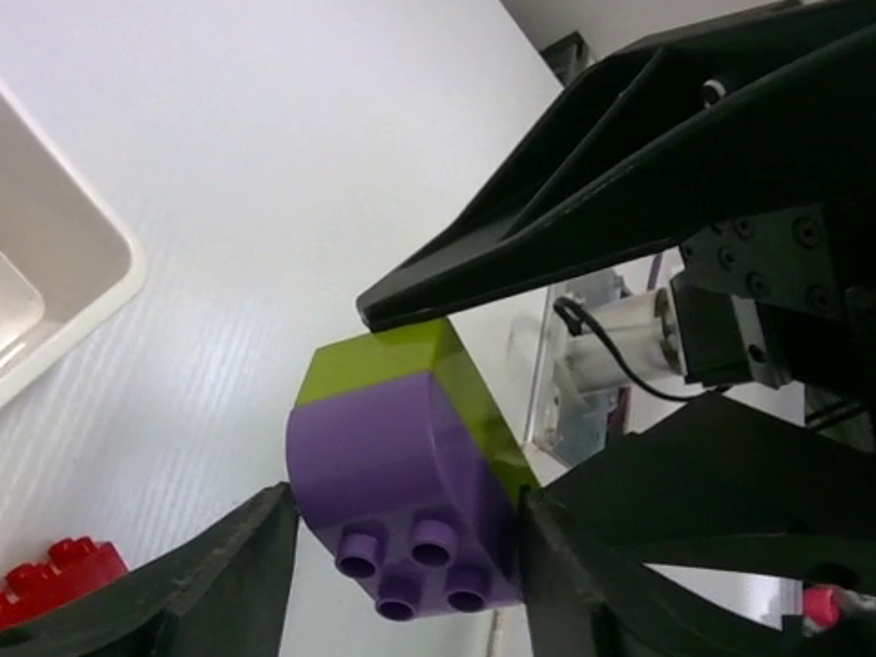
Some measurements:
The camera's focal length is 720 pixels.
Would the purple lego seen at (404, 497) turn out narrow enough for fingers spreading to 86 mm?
yep

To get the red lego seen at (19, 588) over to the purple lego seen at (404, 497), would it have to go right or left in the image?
right

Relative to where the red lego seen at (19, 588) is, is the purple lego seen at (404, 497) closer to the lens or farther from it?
closer

